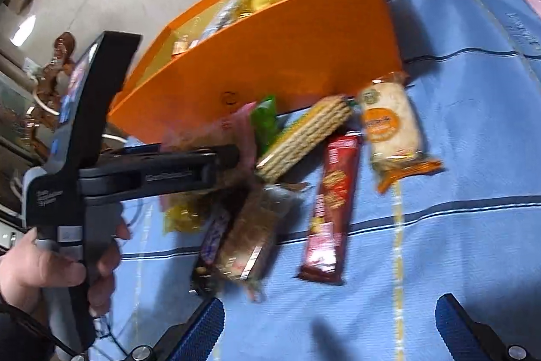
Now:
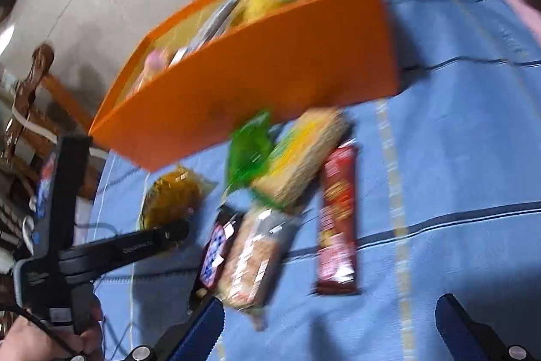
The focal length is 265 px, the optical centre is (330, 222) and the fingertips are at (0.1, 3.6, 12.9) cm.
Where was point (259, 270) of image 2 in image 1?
[256, 248]
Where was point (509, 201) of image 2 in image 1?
[517, 193]
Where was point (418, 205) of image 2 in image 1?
[418, 193]
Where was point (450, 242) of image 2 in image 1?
[450, 231]
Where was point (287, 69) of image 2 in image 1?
[294, 56]
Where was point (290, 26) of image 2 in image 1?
[296, 14]
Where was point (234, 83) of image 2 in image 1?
[243, 68]
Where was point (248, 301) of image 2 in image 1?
[245, 272]
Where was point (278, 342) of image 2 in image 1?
[270, 324]
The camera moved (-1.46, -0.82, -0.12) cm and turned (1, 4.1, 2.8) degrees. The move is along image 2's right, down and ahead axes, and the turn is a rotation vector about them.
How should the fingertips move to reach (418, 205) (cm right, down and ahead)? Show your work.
In image 1: (418, 193)
Lens distortion: small
Corrected for the turn = (418, 193) rotated by (-1, -4.1, -2.8) degrees = (396, 195)
Shift in x = 396 - 418 = -22 px
Pixels from centre = 396 - 330 = 66 px
Depth = (focal length × move right - pixels from centre × move ahead) / shift = (265 × (-1.46) - 66 × (-0.12)) / (-22) = (-386.9 - (-7.92)) / (-22) = -378.98 / (-22) = 17.2 cm
Right of the camera ≈ 6.0 cm
Down from the camera ≈ -1.2 cm
From the fingertips = (right, down, depth) - fingertips = (6.0, -1.2, 17.2) - (0.1, 3.6, 12.9) = (5.9, -4.8, 4.3) cm
Between the fingers? no
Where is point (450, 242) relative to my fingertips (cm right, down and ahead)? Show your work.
In image 1: (450, 231)
Lens distortion: small
Corrected for the turn = (450, 231) rotated by (-1, -4.1, -2.8) degrees = (428, 230)
Shift in x = 428 - 450 = -22 px
Pixels from centre = 428 - 330 = 98 px
Depth = (focal length × move right - pixels from centre × move ahead) / shift = (265 × (-1.46) - 98 × (-0.12)) / (-22) = (-386.9 - (-11.76)) / (-22) = -375.14 / (-22) = 17.1 cm
Right of the camera ≈ 8.4 cm
Down from the camera ≈ 1.4 cm
From the fingertips = (right, down, depth) - fingertips = (8.4, 1.4, 17.1) - (0.1, 3.6, 12.9) = (8.3, -2.2, 4.2) cm
Between the fingers? no
